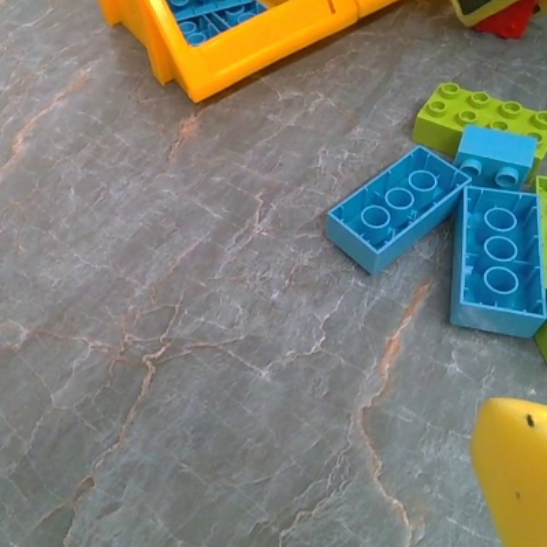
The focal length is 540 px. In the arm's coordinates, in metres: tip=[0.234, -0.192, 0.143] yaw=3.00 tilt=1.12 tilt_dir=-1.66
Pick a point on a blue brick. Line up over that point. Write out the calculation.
Blue brick: pixel (495, 157)
Where the gripper would land: (252, 541)
Offset right in the picture ≈ 0.124 m
Offset up in the picture ≈ 0.146 m
Picture right, in the arm's axes = (cos(yaw), sin(yaw)) = (cos(3.00), sin(3.00)) = (-0.990, 0.141)
Picture up, in the arm's axes = (-sin(yaw), cos(yaw)) = (-0.141, -0.990)
Move = offset right × picture right + offset up × picture up = 0.124 × (-0.990, 0.141) + 0.146 × (-0.141, -0.990) = (-0.143, -0.127) m
Goal = tip + move = (0.234, -0.192) + (-0.143, -0.127) = (0.091, -0.319) m
Distance to move = √((-0.143)² + (-0.127)²) = 0.191 m
Already lined up (within 0.02 m)? 0.191 ≥ 0.02, so no
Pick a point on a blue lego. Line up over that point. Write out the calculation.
Blue lego: pixel (386, 216)
Where the gripper would land: (252, 541)
Offset right in the picture ≈ 0.072 m
Offset up in the picture ≈ 0.127 m
Picture right, in the arm's axes = (cos(yaw), sin(yaw)) = (cos(3.00), sin(3.00)) = (-0.990, 0.141)
Picture up, in the arm's axes = (-sin(yaw), cos(yaw)) = (-0.141, -0.990)
Move = offset right × picture right + offset up × picture up = 0.072 × (-0.990, 0.141) + 0.127 × (-0.141, -0.990) = (-0.089, -0.116) m
Goal = tip + move = (0.234, -0.192) + (-0.089, -0.116) = (0.145, -0.308) m
Distance to move = √((-0.089)² + (-0.116)²) = 0.146 m
Already lined up (within 0.02 m)? 0.146 ≥ 0.02, so no
